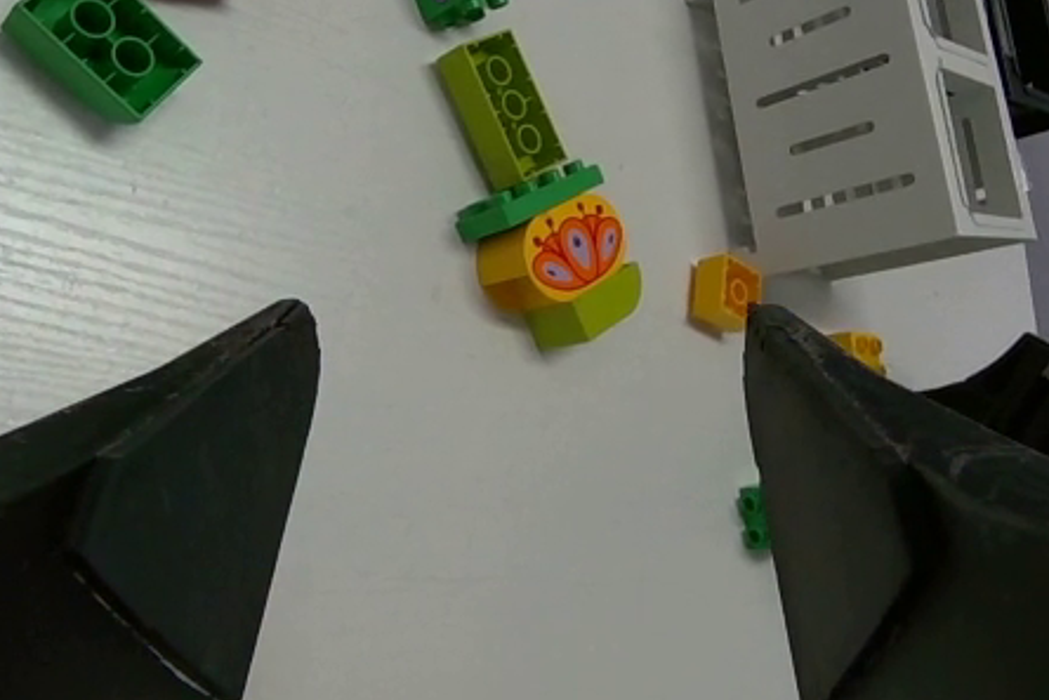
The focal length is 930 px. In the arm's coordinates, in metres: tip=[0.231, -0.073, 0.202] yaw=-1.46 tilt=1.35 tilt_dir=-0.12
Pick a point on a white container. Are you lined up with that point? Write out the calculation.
White container: at (873, 133)
Spot straight below the gripper: (95, 436)
Offset right in the image ≈ 0.306 m
Offset up in the image ≈ 0.169 m
Image right, in the arm's axes = (cos(yaw), sin(yaw)) = (cos(-1.46), sin(-1.46)) = (0.111, -0.994)
Image up, in the arm's axes = (-sin(yaw), cos(yaw)) = (0.994, 0.111)
Move = offset right · image right + offset up · image up = 0.306 · (0.111, -0.994) + 0.169 · (0.994, 0.111) = (0.202, -0.285) m
Goal = tip + move = (0.231, -0.073) + (0.202, -0.285) = (0.433, -0.358) m
Distance to move = √(0.202² + (-0.285)²) = 0.349 m
Lined up (within 0.02 m)? 0.349 ≥ 0.02, so no
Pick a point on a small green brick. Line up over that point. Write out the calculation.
Small green brick: at (512, 208)
Spot straight below the gripper: (95, 436)
Offset right in the image ≈ 0.133 m
Offset up in the image ≈ 0.101 m
Image right, in the arm's axes = (cos(yaw), sin(yaw)) = (cos(-1.46), sin(-1.46)) = (0.111, -0.994)
Image up, in the arm's axes = (-sin(yaw), cos(yaw)) = (0.994, 0.111)
Move = offset right · image right + offset up · image up = 0.133 · (0.111, -0.994) + 0.101 · (0.994, 0.111) = (0.115, -0.121) m
Goal = tip + move = (0.231, -0.073) + (0.115, -0.121) = (0.346, -0.194) m
Distance to move = √(0.115² + (-0.121)²) = 0.167 m
Lined up to begin with (within 0.02 m)? 0.167 ≥ 0.02, so no
